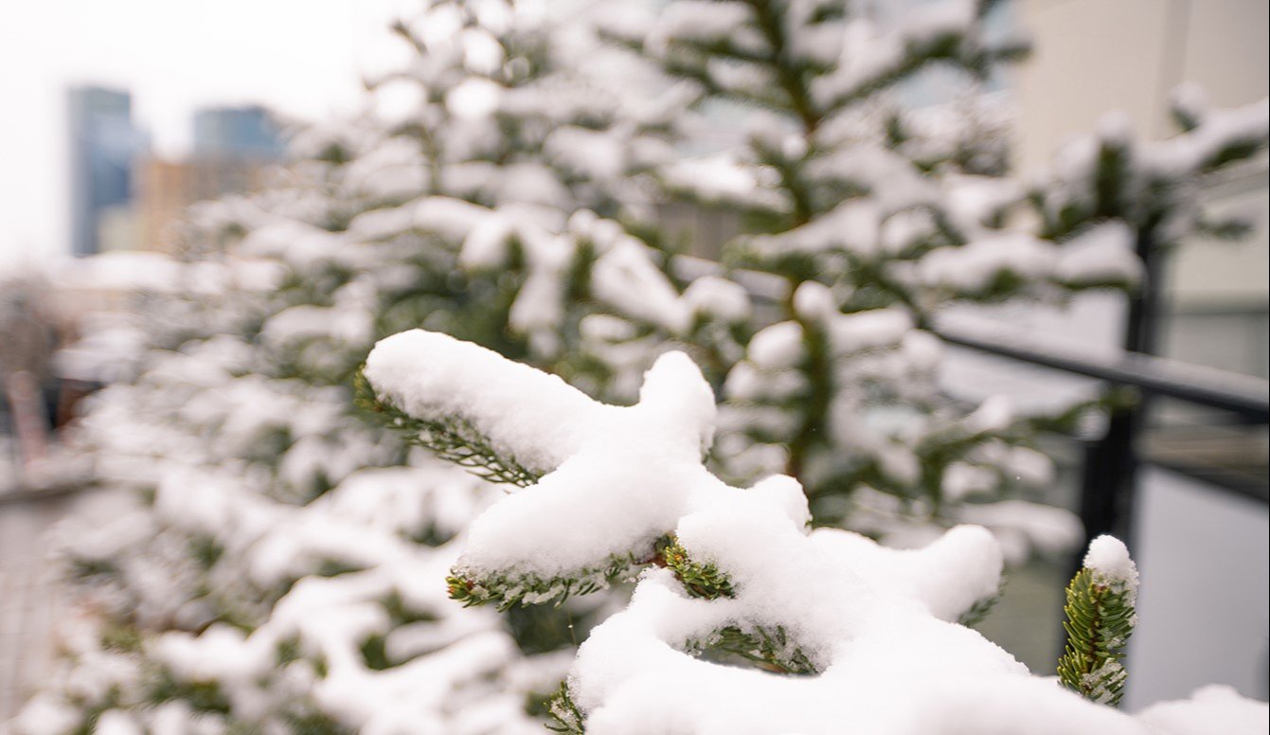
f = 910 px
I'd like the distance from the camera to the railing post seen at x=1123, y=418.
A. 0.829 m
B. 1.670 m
B. 1.670 m
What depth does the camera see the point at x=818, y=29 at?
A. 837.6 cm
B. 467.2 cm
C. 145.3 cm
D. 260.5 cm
C. 145.3 cm
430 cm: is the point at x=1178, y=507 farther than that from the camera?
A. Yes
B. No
B. No
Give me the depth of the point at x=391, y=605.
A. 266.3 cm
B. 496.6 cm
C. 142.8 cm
C. 142.8 cm
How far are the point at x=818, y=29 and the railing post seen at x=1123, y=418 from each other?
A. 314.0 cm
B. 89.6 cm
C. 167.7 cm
B. 89.6 cm
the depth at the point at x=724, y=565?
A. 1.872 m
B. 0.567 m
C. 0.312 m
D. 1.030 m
B. 0.567 m
